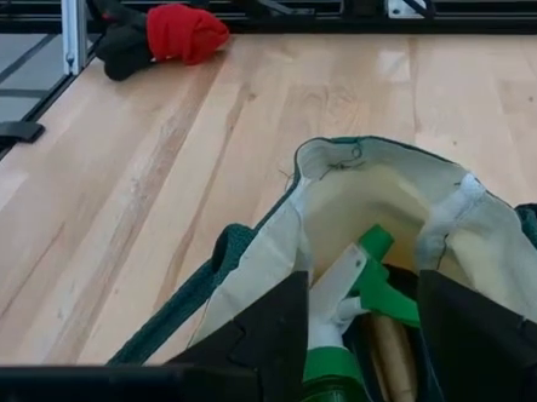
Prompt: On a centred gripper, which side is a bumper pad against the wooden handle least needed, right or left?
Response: left

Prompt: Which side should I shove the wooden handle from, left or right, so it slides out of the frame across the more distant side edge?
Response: right

